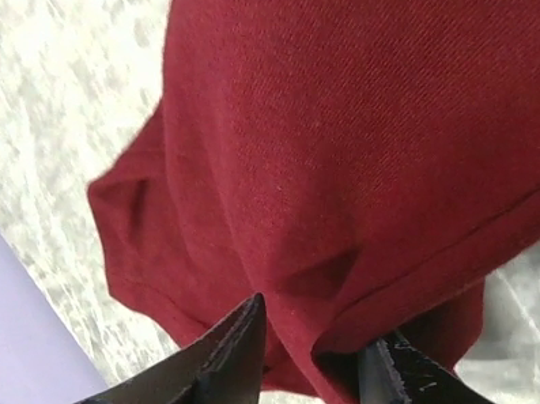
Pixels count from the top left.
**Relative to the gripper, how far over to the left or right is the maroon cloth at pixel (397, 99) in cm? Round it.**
2 right

